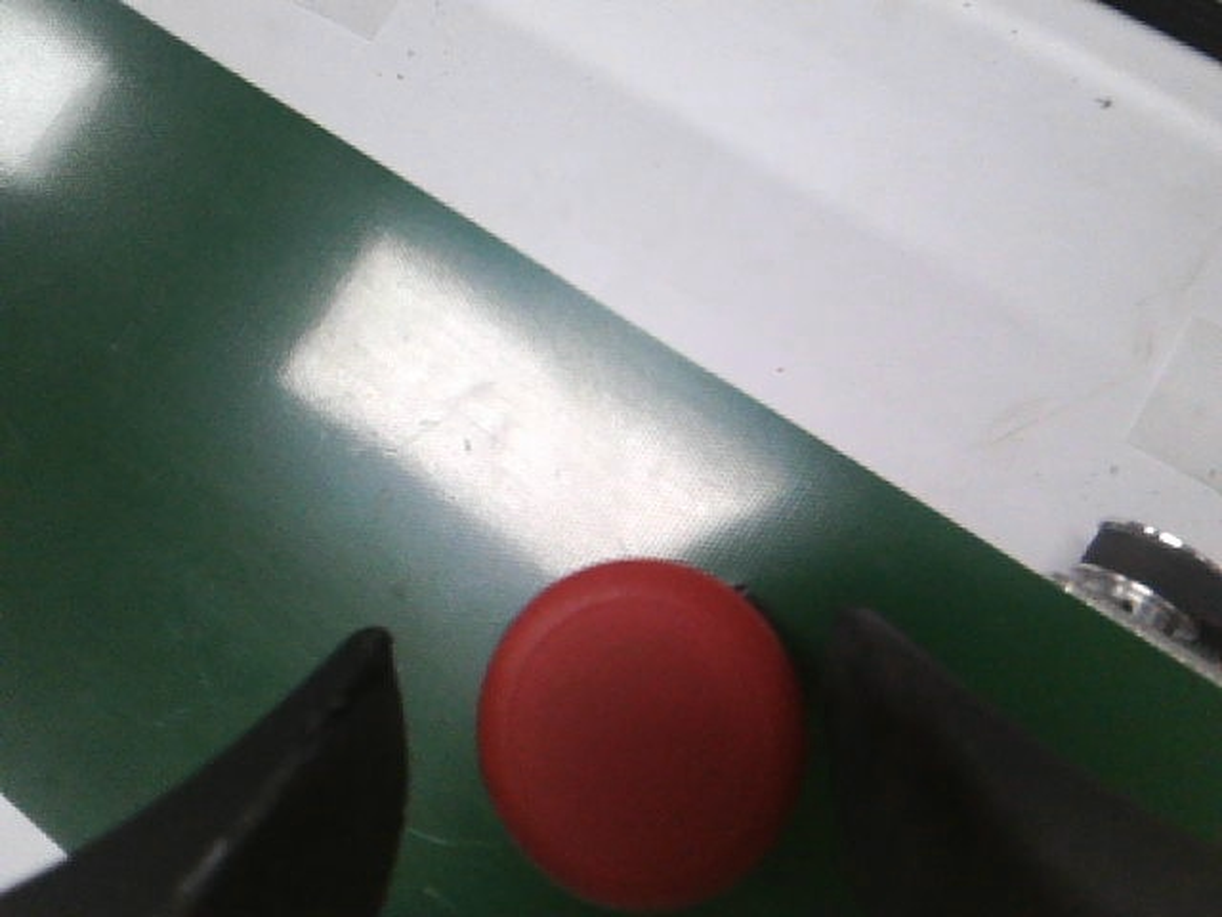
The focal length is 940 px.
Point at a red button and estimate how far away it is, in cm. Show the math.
Location: (642, 696)
Opposite edges: (480, 734), (800, 734)
Size in pixels = 800 - 480 = 320 px
Real size: about 4.1 cm
Distance = focal length * real size / size in pixels = 940 * 4.1 / 320 = 12.0 cm
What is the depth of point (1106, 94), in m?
0.266
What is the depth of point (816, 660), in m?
0.177
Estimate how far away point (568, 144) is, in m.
0.278
